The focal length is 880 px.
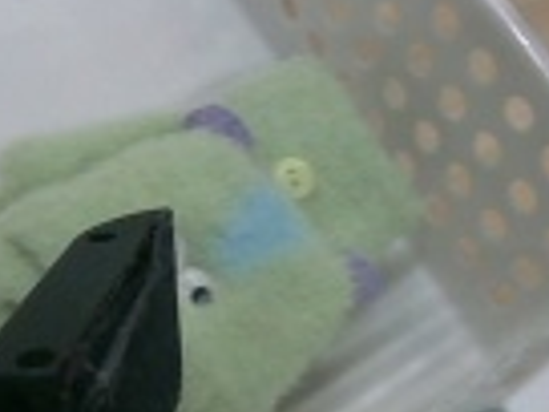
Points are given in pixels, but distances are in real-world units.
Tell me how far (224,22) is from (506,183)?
115 millimetres

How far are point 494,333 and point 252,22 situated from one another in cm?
12.5

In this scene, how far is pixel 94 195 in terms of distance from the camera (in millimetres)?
185

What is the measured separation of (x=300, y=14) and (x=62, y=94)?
7.3cm

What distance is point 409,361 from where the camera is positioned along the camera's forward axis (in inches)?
9.57

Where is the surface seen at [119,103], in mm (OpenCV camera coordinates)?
(-45, -30, 262)

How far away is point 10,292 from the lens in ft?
0.588

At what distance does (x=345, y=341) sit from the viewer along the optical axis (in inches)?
9.50

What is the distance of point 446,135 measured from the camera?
22.9 cm

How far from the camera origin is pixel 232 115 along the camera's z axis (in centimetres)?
21.9

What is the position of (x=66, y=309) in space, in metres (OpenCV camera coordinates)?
(-0.018, 0.009, 0.081)

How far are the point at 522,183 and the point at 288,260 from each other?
0.204 ft

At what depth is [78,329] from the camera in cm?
7.7

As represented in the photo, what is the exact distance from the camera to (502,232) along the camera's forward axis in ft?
0.735

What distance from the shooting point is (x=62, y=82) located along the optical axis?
26.0 centimetres

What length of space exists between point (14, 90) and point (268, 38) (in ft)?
0.260

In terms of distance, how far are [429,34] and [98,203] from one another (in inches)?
3.70

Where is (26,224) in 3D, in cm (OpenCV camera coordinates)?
(-4.9, 0.4, 18.0)
